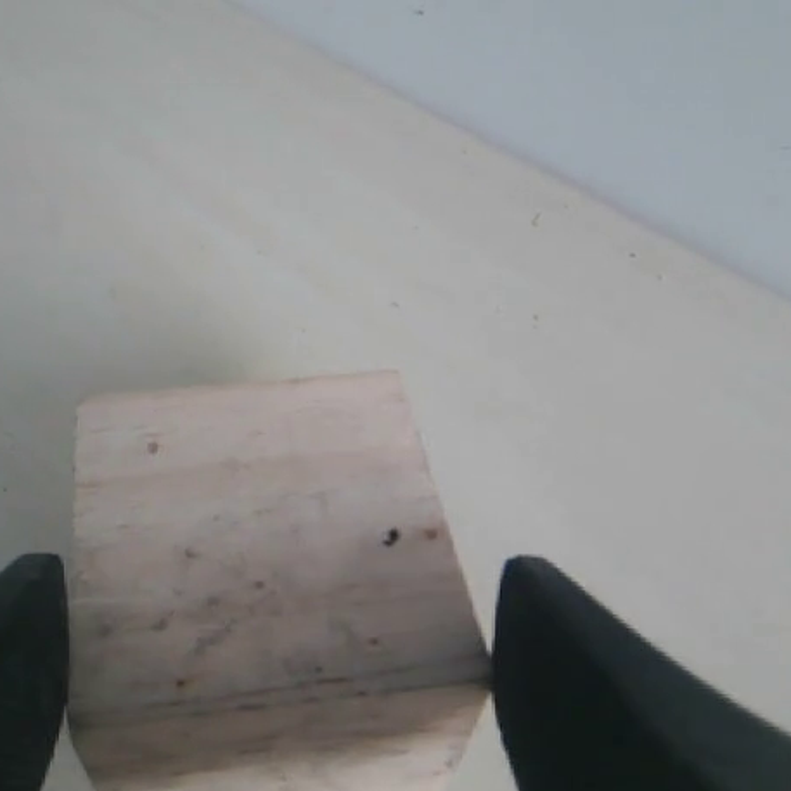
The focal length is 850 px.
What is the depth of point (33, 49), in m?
0.357
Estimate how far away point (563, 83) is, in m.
0.283
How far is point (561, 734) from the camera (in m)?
0.096
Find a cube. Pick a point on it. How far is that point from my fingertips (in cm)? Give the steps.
Where the fingertips would meet: at (274, 608), depth ≈ 12.0 cm
Cube: at (265, 591), depth ≈ 12.7 cm
Ahead = object depth - fingertip depth = 12.7 - 12.0 = 0.7 cm
Right of the fingertips ≈ -0.1 cm
Down from the fingertips ≈ -0.1 cm
Straight-line distance = sqrt(ahead^2 + right^2 + down^2) = sqrt(0.7^2 + (-0.1)^2 + (-0.1)^2) = 0.7 cm
